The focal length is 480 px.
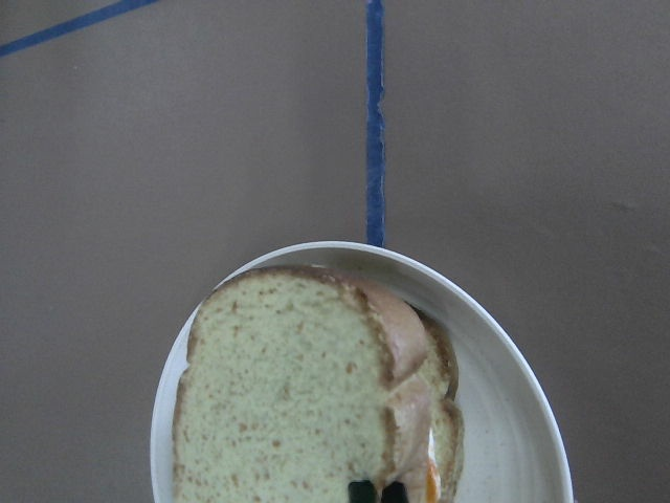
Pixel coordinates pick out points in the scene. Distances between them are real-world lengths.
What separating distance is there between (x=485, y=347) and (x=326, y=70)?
0.167 meters

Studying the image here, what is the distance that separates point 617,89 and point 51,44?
0.387 m

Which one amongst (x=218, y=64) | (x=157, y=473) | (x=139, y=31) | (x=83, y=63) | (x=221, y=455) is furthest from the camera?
(x=83, y=63)

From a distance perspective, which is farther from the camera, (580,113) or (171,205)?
(171,205)

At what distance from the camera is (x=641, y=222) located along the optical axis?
0.650 feet

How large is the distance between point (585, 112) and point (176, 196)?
0.230 m

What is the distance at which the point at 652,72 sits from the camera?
0.201 meters

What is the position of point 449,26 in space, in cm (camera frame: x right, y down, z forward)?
(5.6, -11.0, 23.9)

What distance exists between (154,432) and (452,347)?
0.168 m

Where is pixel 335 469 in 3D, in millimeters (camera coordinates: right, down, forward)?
(0, 71, 156)

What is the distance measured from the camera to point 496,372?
0.674ft

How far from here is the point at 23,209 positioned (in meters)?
0.368

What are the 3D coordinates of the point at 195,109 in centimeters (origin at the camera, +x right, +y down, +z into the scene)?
(-8.8, -8.8, 30.3)

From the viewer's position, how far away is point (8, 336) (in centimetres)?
36.2

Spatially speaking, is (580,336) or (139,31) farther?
(139,31)

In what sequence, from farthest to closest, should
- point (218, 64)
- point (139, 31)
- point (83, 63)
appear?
1. point (83, 63)
2. point (139, 31)
3. point (218, 64)

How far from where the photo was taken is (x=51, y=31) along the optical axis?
14.65 inches

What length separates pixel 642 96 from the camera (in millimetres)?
201

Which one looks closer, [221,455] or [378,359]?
[378,359]

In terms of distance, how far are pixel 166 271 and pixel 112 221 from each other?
0.199 ft

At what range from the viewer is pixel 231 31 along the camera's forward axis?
0.973ft

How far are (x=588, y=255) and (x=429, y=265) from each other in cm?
6.8

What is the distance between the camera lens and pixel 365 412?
0.507ft
